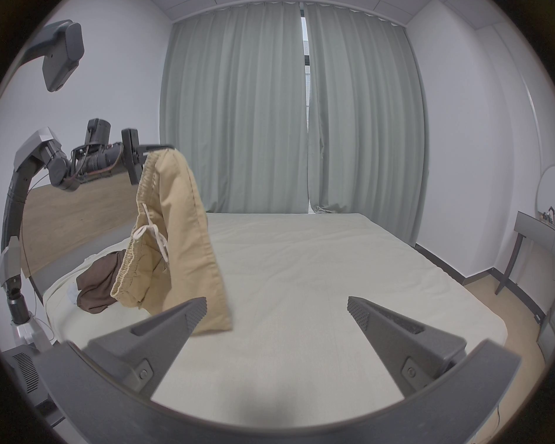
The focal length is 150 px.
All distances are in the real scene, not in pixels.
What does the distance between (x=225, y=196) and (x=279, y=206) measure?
1.824 feet

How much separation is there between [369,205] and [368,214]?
97 mm

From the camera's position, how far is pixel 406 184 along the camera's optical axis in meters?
1.259

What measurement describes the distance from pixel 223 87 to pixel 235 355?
1.819m

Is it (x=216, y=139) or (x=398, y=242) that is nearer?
(x=398, y=242)

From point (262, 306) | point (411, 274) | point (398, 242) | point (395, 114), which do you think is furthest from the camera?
point (395, 114)

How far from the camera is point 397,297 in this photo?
0.393m

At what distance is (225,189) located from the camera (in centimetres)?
147.4

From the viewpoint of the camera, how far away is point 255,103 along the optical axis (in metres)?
1.158

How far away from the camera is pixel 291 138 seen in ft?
4.151

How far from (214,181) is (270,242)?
95.1cm

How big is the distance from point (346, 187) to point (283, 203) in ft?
2.055

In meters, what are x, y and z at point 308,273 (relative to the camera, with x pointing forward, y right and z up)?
(0.563, 0.120, -0.199)

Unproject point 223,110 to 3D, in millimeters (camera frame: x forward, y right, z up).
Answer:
(1187, -506, 1041)

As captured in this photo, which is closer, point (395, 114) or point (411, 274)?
point (411, 274)

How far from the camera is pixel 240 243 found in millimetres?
830

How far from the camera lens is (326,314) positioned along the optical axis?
0.375 metres

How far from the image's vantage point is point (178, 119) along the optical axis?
1.188m

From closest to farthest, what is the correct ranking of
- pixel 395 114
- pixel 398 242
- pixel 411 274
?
1. pixel 411 274
2. pixel 398 242
3. pixel 395 114

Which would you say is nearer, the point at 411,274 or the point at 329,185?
the point at 411,274

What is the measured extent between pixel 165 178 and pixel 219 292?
0.236 m

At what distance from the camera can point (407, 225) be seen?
137.3cm

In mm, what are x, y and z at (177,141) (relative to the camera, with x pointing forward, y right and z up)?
(1273, -1021, 819)
